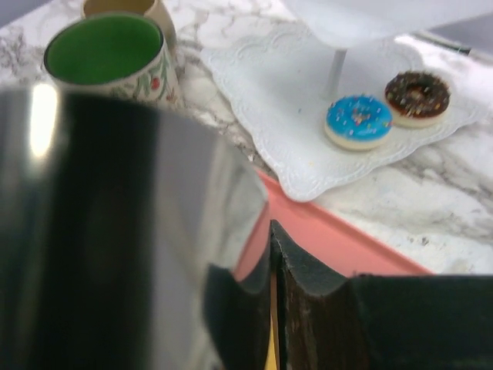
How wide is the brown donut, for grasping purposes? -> 0.067 m
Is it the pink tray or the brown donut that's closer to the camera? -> the pink tray
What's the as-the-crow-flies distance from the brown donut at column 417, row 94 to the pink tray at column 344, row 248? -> 0.195 m
